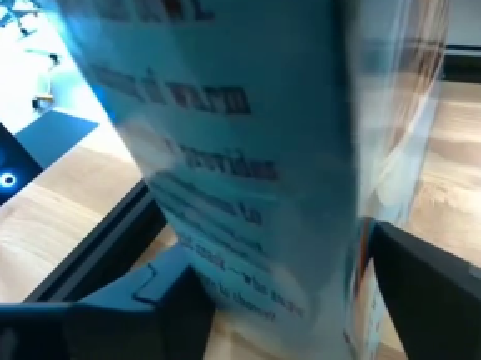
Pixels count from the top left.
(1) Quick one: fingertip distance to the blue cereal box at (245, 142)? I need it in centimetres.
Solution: I estimate 6.7 cm.
